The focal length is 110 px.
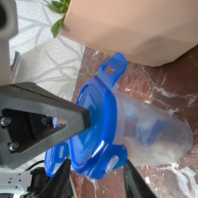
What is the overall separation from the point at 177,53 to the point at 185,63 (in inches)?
0.77

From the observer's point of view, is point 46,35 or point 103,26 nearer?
point 103,26

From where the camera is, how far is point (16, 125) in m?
0.092

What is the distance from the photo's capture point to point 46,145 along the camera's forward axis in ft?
0.295

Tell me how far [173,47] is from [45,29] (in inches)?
28.09

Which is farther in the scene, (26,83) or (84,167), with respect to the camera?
(26,83)

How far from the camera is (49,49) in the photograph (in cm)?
67.2

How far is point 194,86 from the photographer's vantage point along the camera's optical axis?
0.543 ft

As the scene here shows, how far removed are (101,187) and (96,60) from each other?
435 mm

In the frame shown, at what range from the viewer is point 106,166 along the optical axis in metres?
0.079

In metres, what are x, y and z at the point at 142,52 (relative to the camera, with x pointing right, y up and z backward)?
(0.066, 0.066, -0.173)

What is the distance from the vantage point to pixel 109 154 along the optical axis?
7.8 cm

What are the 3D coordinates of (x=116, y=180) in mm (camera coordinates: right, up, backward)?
(39, -169, -246)

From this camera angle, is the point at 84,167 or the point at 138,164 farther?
the point at 138,164

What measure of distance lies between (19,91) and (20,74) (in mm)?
668

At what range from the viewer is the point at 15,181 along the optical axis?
35.9 cm

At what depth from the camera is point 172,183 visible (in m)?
0.162
